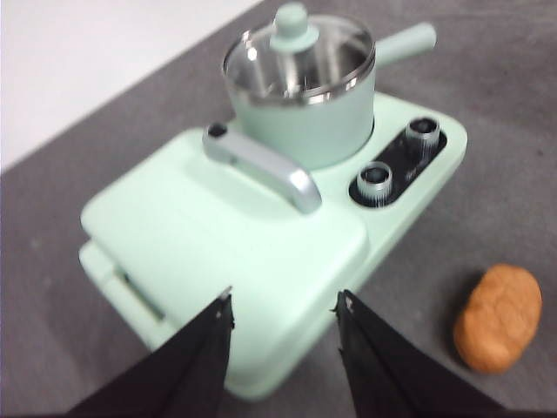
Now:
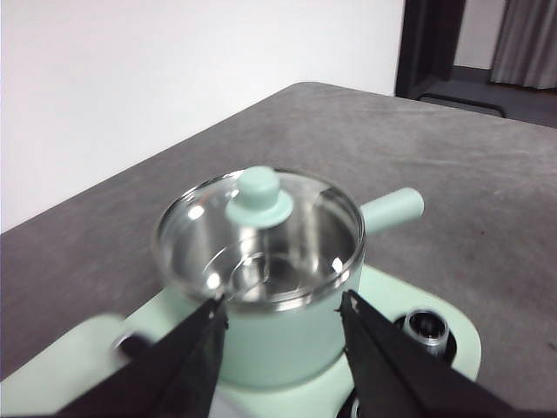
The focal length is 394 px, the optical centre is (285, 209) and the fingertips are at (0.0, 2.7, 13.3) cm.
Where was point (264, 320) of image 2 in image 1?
[299, 112]
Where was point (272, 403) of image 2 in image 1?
[310, 177]
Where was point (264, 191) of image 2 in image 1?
[296, 20]
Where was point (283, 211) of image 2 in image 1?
[311, 37]
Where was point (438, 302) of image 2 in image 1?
[439, 115]
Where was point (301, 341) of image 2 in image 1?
[326, 131]
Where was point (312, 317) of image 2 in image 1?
[331, 111]
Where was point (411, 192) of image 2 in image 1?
[425, 27]
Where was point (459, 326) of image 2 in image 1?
[452, 130]
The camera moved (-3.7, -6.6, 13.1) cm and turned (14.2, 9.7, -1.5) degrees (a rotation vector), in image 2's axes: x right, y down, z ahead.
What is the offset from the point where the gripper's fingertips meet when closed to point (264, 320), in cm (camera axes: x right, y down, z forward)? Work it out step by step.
Same point in image 1: (299, 112)
Lens distortion: small
Without the rotation = (299, 112) rotated by (-14.2, -9.7, 1.5) degrees = (233, 211)
Shift in y = 211 − 320 = -109 px
Pixels from centre = 211 − 209 = 2 px
Depth = (focal length × move down − pixels from centre × move ahead) / shift = (394 × (-6.6) − 2 × 13.1) / (-109) = (-2600.4 − 26.2) / (-109) = -2626.6 / (-109) = 24.1 cm
Right of the camera = (x − centre x) × depth / focal length = (264 − 285) × 24.1 / 394 = -1.3 cm
Down from the camera = (y − centre y) × depth / focal length = (320 − 209) × 24.1 / 394 = 6.8 cm
Offset = (right, down, depth) − fingertips = (-1.3, 6.8, 24.1) − (0.0, 2.7, 13.3) = (-1.3, 4.1, 10.8) cm
Is that point where the fingertips would close? no
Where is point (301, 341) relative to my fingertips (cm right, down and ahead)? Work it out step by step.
Same point in image 1: (326, 131)
Lens distortion: small
Without the rotation = (326, 131) rotated by (-14.2, -9.7, 1.5) degrees = (259, 230)
Shift in y = 230 − 341 = -111 px
Pixels from centre = 230 − 209 = 21 px
Depth = (focal length × move down − pixels from centre × move ahead) / shift = (394 × (-6.6) − 21 × 13.1) / (-111) = (-2600.4 − 275.1) / (-111) = -2875.5 / (-111) = 25.9 cm
Right of the camera = (x − centre x) × depth / focal length = (301 − 285) × 25.9 / 394 = 1.1 cm
Down from the camera = (y − centre y) × depth / focal length = (341 − 209) × 25.9 / 394 = 8.7 cm
Offset = (right, down, depth) − fingertips = (1.1, 8.7, 25.9) − (0.0, 2.7, 13.3) = (1.1, 6.0, 12.6) cm
Is that point where the fingertips would close? no
